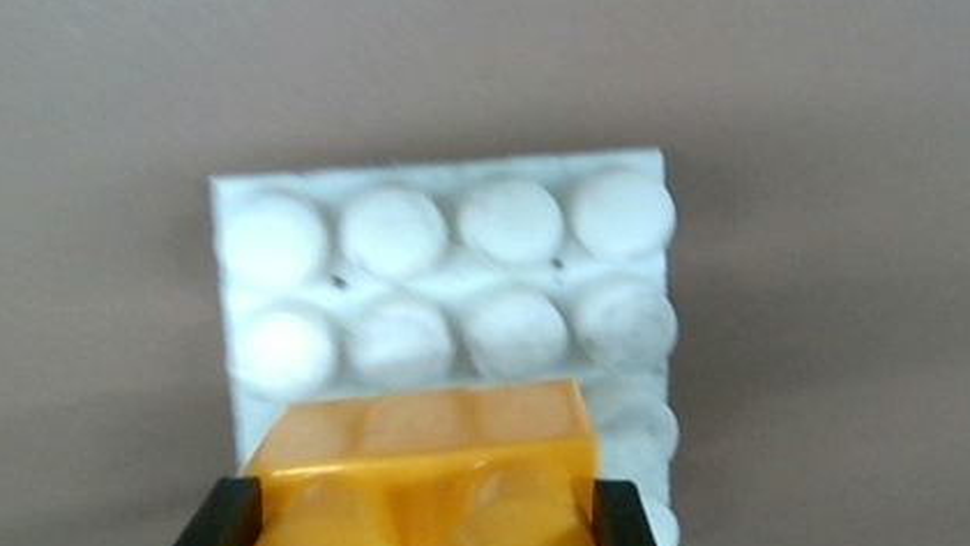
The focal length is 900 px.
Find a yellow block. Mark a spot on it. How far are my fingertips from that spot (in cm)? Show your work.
Where the fingertips would meet: at (425, 522), depth ~ 16.4 cm
Yellow block: at (425, 503), depth ~ 15.6 cm
Forward = object depth - fingertip depth = 15.6 - 16.4 = -0.8 cm
Right of the fingertips ~ 0.0 cm
Down from the fingertips ~ -0.7 cm
Total distance = sqrt(forward**2 + right**2 + down**2) = sqrt((-0.8)**2 + 0.0**2 + (-0.7)**2) = 1.1 cm
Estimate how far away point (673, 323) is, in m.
0.257
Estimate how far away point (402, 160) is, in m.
0.258
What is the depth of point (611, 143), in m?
0.266
